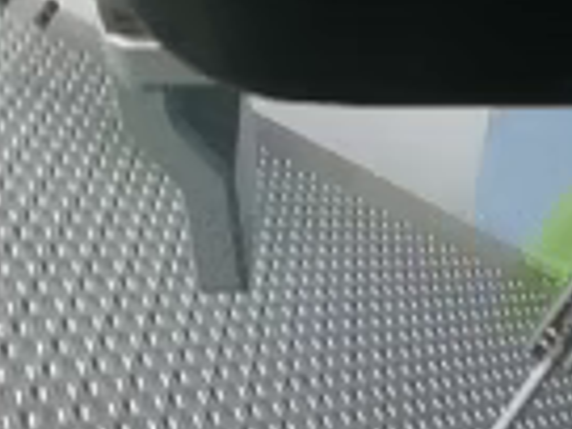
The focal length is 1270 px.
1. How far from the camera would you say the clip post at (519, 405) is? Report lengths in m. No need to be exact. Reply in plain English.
Relative to the camera, the clip post at (519, 405) sits at a depth of 0.61 m.
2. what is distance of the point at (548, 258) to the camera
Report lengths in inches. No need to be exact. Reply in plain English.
Seen from the camera, the point at (548, 258) lies at a depth of 41 in.
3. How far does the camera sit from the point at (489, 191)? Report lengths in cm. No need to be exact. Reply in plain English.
From the viewpoint of this photo, the point at (489, 191) is 124 cm away.
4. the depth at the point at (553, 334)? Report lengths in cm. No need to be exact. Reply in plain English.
The camera is separated from the point at (553, 334) by 59 cm.
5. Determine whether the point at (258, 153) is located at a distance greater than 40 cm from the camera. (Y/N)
Y
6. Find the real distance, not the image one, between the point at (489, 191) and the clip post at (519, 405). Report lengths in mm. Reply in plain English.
The 3D distance between the point at (489, 191) and the clip post at (519, 405) comes to 644 mm.
